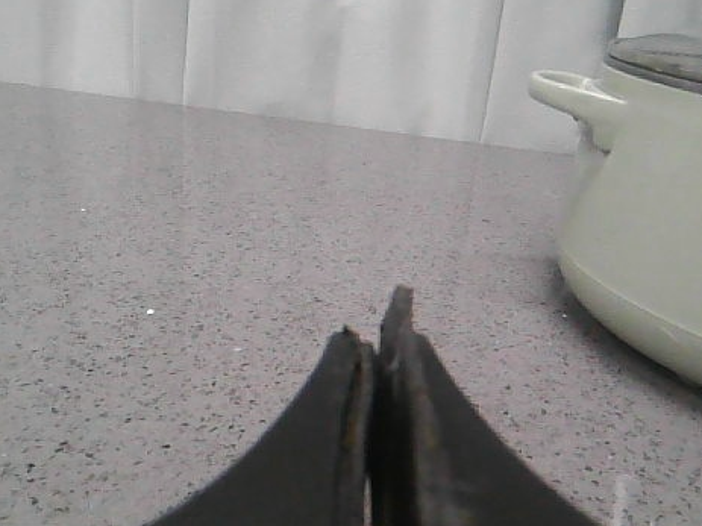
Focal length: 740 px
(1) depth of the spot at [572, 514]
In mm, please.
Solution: 71mm
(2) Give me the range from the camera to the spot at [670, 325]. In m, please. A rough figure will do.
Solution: 0.31m
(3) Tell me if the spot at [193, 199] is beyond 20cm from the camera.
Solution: Yep
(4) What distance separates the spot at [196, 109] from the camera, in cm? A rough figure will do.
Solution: 77cm
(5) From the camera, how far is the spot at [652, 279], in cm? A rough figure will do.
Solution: 32cm
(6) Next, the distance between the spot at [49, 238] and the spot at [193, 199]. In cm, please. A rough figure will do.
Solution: 11cm
